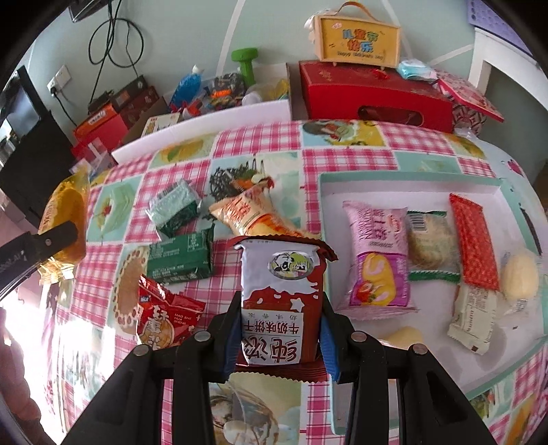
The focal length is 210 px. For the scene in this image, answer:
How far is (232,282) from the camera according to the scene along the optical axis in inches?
7.72

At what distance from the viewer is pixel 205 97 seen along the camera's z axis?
443 mm

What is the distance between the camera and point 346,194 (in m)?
0.219

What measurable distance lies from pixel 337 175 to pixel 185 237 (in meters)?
0.167

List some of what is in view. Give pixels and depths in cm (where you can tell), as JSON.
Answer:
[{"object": "dark green packet", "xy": [182, 255], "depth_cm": 18.9}, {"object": "cream sachet", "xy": [474, 318]}, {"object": "red wafer bar", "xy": [473, 246]}, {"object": "pink checked cloth", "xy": [346, 161], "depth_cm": 24.2}, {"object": "red packet", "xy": [164, 317], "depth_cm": 14.8}, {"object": "shallow white tray", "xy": [411, 185], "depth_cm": 20.2}]

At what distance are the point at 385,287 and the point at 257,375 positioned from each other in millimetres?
125

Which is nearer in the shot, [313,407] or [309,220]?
[313,407]

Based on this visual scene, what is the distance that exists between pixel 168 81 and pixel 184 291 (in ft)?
2.185

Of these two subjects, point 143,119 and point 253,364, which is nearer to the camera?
point 253,364

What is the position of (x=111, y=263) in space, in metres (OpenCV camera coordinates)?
(-0.235, 0.031, 0.228)

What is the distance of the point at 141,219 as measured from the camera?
0.835 feet

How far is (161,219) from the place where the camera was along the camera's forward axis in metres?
0.213

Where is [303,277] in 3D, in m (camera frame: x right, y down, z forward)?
(0.012, 0.017, 0.097)

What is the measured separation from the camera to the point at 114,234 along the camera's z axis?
25.3 cm

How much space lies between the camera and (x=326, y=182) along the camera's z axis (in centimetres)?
21.1

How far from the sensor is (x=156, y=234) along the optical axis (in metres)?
0.239

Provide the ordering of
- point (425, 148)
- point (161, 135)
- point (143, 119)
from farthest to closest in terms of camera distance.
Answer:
point (143, 119), point (161, 135), point (425, 148)

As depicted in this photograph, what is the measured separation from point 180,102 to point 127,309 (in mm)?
547
